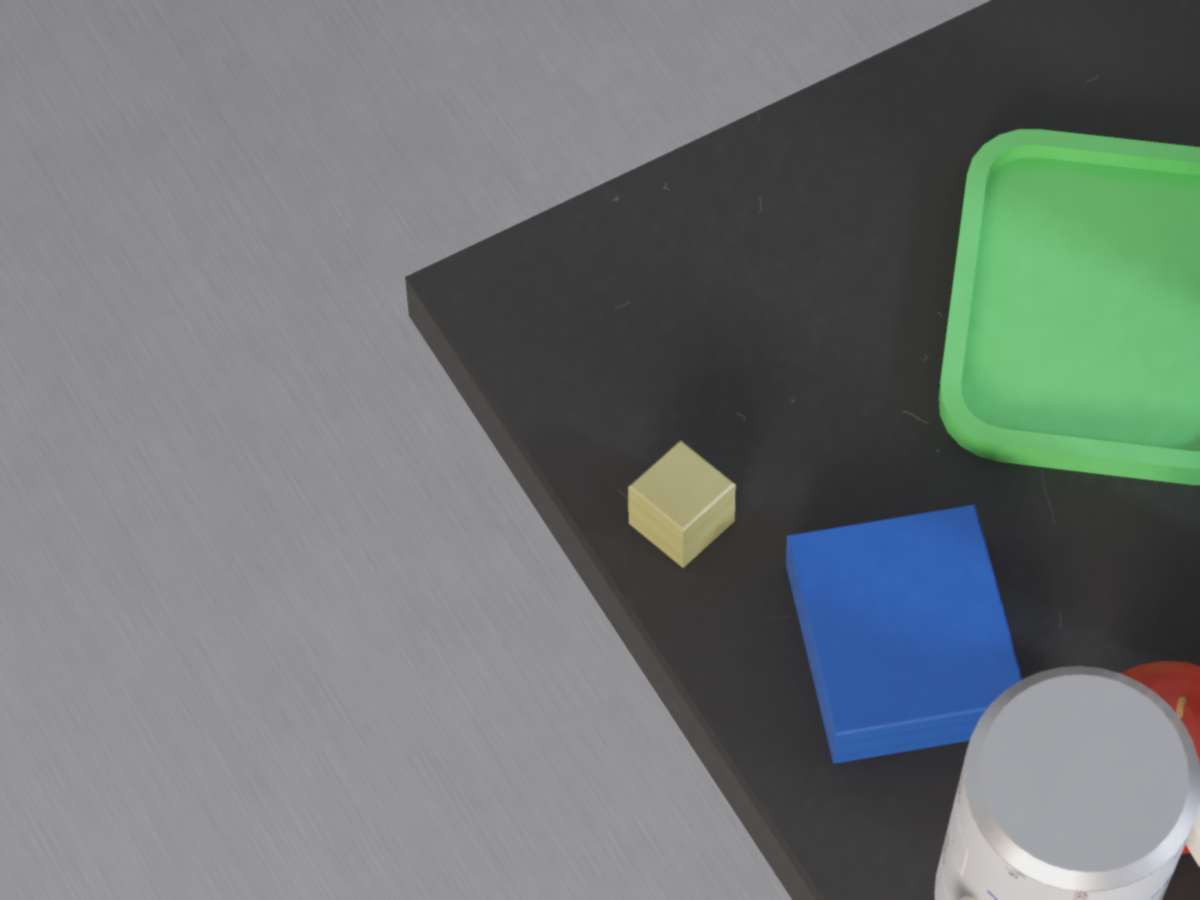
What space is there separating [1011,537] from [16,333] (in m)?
1.232

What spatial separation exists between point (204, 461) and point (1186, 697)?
4.094 feet

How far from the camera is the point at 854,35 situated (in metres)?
2.708

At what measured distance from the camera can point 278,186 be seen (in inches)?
104.41

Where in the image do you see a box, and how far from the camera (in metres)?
[901,630], 1.434 metres

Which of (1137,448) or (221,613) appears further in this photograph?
(221,613)

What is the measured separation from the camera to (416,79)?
269.5cm

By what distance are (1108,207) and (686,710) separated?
0.259 m

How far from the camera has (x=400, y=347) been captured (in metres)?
2.586

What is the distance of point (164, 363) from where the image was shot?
258.2 centimetres

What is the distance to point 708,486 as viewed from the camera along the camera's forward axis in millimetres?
1461

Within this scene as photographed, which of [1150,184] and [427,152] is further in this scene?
[427,152]

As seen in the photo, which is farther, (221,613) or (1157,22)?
(221,613)

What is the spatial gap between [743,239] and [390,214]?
3.638ft

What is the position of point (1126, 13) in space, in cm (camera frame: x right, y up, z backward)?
(20.2, 16.7, -160.1)

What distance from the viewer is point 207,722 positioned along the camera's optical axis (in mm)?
2449

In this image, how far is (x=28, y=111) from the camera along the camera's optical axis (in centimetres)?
268.6

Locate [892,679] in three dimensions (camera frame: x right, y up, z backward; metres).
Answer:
(0.100, -0.078, -1.424)
